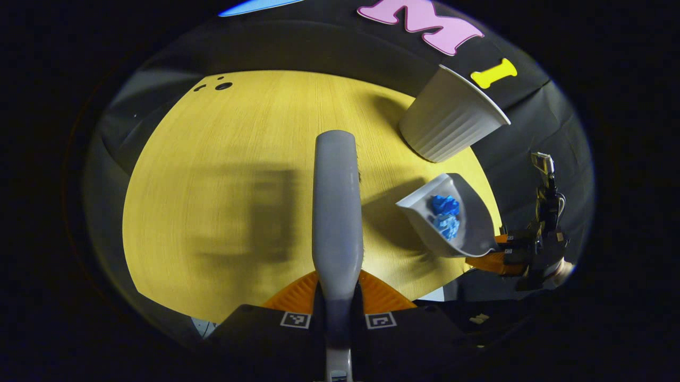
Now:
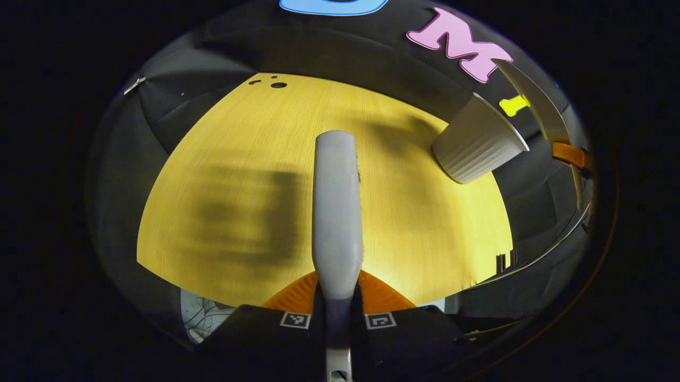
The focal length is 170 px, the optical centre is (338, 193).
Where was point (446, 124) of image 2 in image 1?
[412, 99]
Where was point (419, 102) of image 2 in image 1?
[380, 79]
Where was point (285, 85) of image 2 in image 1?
[230, 84]
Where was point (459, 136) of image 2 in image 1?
[429, 112]
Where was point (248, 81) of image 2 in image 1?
[194, 89]
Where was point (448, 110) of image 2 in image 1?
[413, 84]
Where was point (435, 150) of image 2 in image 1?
[402, 130]
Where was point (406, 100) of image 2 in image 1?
[365, 79]
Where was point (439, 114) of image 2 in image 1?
[403, 89]
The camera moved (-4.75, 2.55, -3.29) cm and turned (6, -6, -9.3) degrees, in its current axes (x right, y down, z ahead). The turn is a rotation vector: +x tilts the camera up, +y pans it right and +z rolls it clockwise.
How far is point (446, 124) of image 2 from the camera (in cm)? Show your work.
Same point in image 1: (412, 99)
Lens distortion: too large to triangulate
Depth by eye ≈ 60.9 cm
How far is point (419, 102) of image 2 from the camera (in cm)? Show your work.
Same point in image 1: (380, 79)
Lens distortion: too large to triangulate
Depth by eye ≈ 55.1 cm
